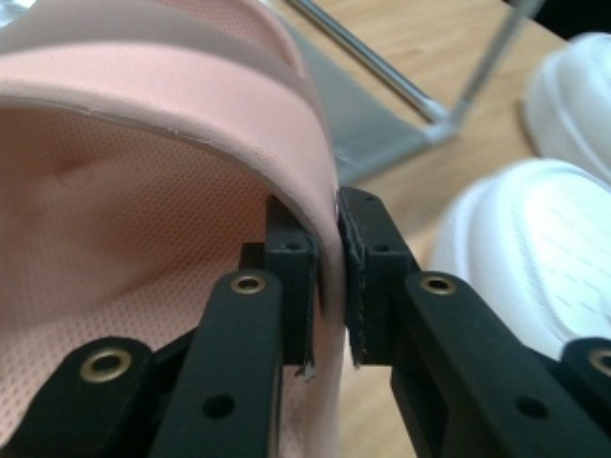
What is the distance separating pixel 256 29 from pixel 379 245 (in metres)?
0.11

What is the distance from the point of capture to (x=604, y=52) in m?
0.26

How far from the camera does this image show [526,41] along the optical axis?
37.1 centimetres

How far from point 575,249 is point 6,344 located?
0.19 metres

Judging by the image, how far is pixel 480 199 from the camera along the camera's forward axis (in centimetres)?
18.2

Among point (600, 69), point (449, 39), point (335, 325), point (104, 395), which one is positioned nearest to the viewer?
point (104, 395)

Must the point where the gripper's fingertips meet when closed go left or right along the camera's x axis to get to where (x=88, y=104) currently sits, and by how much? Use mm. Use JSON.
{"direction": "left", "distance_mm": 49}

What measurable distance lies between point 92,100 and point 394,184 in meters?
0.19

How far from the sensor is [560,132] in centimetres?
25.9

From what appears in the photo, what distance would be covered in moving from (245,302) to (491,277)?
0.12 metres

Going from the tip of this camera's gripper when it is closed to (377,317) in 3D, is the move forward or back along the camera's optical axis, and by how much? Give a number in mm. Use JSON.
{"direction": "back", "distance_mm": 30}

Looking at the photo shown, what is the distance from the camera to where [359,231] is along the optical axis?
0.09m

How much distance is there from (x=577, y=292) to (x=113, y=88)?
153mm

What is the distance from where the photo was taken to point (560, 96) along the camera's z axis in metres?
0.26

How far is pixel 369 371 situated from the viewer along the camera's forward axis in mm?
175

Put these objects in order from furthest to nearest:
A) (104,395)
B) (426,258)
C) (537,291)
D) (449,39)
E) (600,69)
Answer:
(449,39) → (600,69) → (426,258) → (537,291) → (104,395)

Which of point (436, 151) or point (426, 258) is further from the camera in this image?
point (436, 151)

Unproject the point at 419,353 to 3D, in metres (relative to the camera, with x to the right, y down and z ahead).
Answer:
(0.020, 0.022, 0.072)

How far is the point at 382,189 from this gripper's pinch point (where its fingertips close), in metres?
0.13

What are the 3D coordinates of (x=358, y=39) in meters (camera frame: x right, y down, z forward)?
(0.039, -0.141, 0.308)

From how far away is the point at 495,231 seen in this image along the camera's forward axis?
0.17 metres

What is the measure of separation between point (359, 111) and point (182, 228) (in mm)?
156

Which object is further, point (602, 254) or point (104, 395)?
point (602, 254)

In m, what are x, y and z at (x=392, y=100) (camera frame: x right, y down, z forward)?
(0.059, -0.088, 0.285)

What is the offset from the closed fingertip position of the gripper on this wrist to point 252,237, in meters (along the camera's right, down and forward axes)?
(-0.027, 0.001, 0.044)

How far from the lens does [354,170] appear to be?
233mm

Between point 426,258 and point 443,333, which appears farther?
point 426,258
